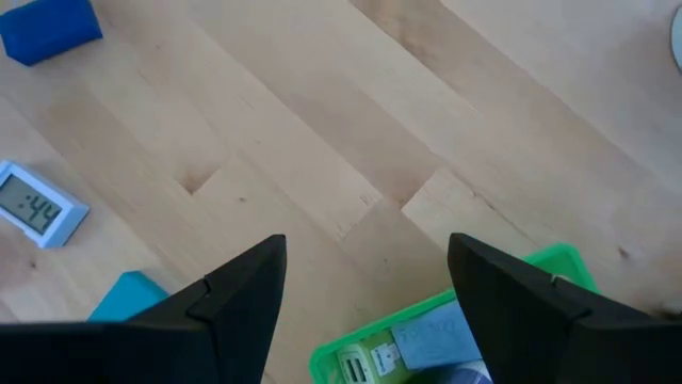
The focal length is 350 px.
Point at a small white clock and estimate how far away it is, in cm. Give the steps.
Position in the image: (38, 207)
Edges: (19, 226), (48, 180)
Apparent size = sqrt((48 - 19)^2 + (226 - 180)^2) = 54 px
Physical size: about 3.5 cm
Distance from the camera = focal length * physical size / apparent size = 350 * 3.5 / 54 = 22.7 cm
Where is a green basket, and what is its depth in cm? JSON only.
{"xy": [557, 259], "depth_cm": 18.4}
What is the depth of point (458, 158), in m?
0.248
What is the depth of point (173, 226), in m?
0.245
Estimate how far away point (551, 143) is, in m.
0.248
